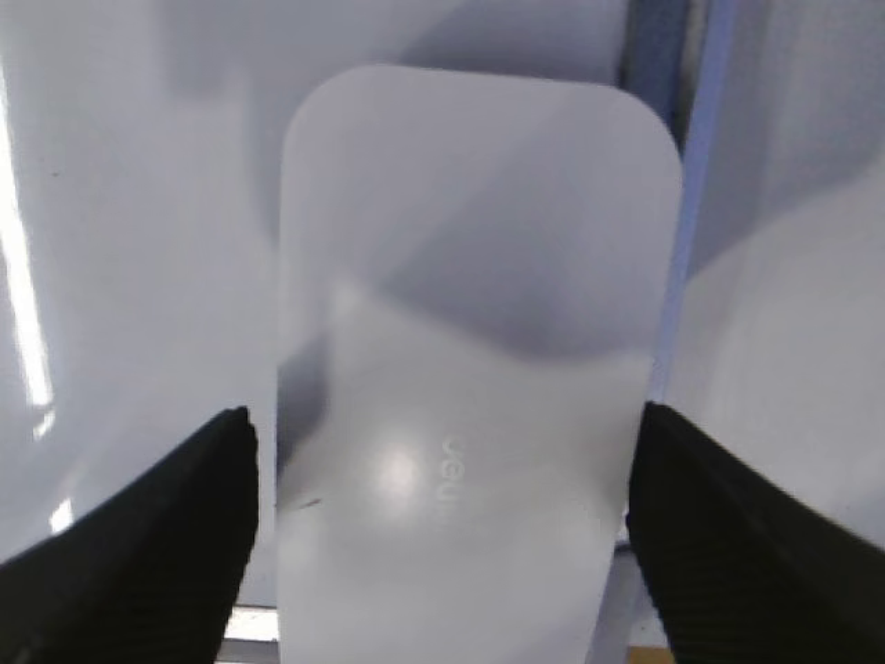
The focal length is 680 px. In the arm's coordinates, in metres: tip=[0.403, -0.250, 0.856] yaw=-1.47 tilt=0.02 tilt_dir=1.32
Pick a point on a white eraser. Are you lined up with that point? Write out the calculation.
White eraser: at (470, 346)
Where the gripper would land: (439, 448)
Gap right in the image ≈ 0.005 m
Gap up in the image ≈ 0.021 m
Image right, in the arm's axes = (cos(yaw), sin(yaw)) = (cos(-1.47), sin(-1.47)) = (0.101, -0.995)
Image up, in the arm's axes = (-sin(yaw), cos(yaw)) = (0.995, 0.101)
Move = gap right × image right + gap up × image up = 0.005 × (0.101, -0.995) + 0.021 × (0.995, 0.101) = (0.021, -0.003) m
Target = tip + move = (0.403, -0.250) + (0.021, -0.003) = (0.424, -0.253) m
Distance to move = √(0.021² + (-0.003)²) = 0.021 m
Lined up (within 0.02 m)? 0.021 ≥ 0.02, so no
